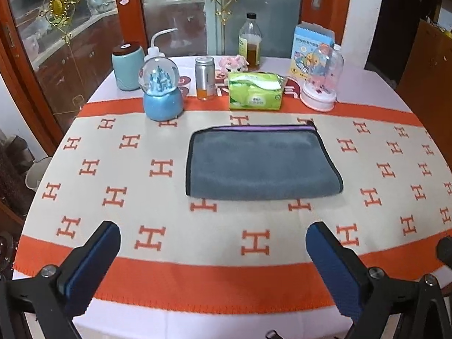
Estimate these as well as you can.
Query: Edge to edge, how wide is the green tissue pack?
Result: about 13.6 centimeters
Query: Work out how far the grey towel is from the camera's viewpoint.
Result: about 43.9 centimeters
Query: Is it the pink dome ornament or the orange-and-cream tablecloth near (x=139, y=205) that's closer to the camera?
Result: the orange-and-cream tablecloth
